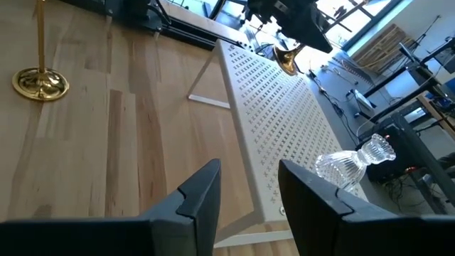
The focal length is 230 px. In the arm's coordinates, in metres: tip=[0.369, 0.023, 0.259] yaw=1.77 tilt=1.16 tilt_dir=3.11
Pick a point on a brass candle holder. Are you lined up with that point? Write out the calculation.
Brass candle holder: pixel (40, 84)
Spot straight below the gripper: below the picture
Gap right in the picture ≈ -0.211 m
Gap up in the picture ≈ 0.222 m
Picture right, in the arm's axes = (cos(yaw), sin(yaw)) = (cos(1.77), sin(1.77)) = (-0.198, 0.980)
Picture up, in the arm's axes = (-sin(yaw), cos(yaw)) = (-0.980, -0.198)
Move = gap right · picture right + gap up · picture up = -0.211 · (-0.198, 0.980) + 0.222 · (-0.980, -0.198) = (-0.176, -0.251) m
Goal = tip + move = (0.369, 0.023) + (-0.176, -0.251) = (0.193, -0.228) m
Length of the move = √((-0.176)² + (-0.251)²) = 0.307 m
Lined up (within 0.02 m)? 0.307 ≥ 0.02, so no
